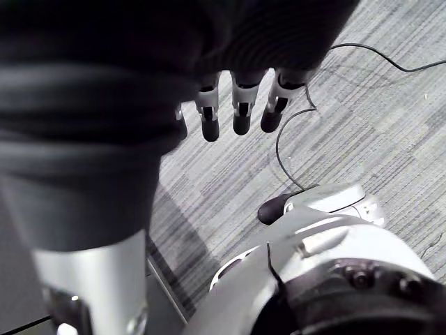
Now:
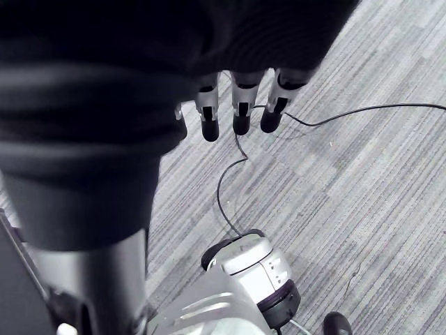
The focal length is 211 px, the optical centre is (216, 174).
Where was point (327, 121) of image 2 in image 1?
[425, 68]
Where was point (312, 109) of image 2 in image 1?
[406, 52]
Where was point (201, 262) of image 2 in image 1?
[258, 214]
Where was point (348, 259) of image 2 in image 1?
[428, 228]
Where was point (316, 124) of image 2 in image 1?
[410, 70]
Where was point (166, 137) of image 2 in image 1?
on the gripper
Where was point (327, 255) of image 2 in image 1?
[402, 221]
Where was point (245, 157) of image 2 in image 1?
[313, 108]
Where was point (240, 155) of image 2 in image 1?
[308, 106]
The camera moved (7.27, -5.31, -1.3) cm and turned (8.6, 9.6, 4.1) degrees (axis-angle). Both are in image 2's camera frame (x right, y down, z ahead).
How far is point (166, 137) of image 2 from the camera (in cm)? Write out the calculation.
In image 1: it moves with the camera, so can't triangulate
Depth: about 5.4 cm
